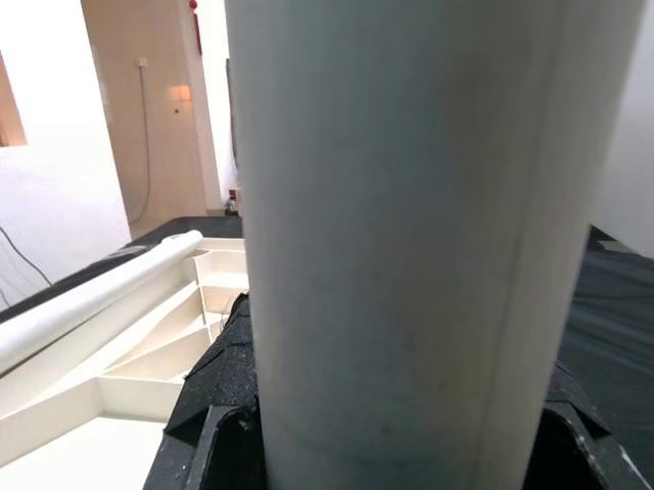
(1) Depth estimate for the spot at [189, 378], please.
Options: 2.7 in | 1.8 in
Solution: 2.7 in
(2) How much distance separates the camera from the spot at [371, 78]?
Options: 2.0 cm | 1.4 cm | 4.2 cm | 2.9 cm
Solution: 4.2 cm
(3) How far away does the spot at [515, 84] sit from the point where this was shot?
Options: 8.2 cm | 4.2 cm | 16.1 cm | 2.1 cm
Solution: 4.2 cm
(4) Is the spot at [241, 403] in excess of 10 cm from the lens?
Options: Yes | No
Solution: No
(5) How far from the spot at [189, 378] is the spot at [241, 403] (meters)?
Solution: 0.014 m
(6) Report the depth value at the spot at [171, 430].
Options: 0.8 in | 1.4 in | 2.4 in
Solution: 2.4 in
